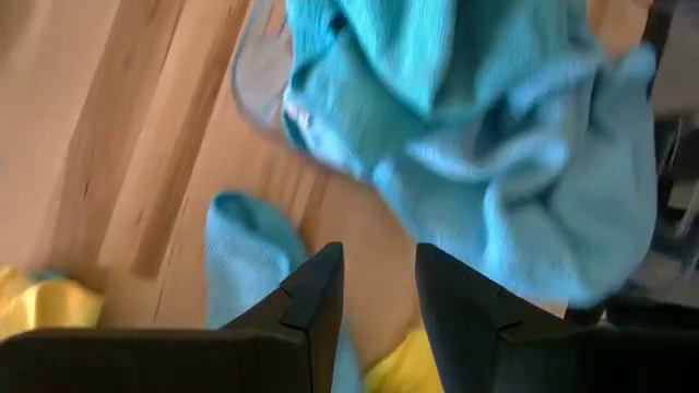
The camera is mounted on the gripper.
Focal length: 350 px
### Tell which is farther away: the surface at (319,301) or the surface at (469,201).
The surface at (469,201)

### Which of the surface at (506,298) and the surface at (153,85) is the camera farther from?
The surface at (153,85)

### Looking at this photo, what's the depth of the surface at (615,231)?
0.182 meters

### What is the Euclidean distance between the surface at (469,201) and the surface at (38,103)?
0.301 meters

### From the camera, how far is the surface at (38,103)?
0.251 meters

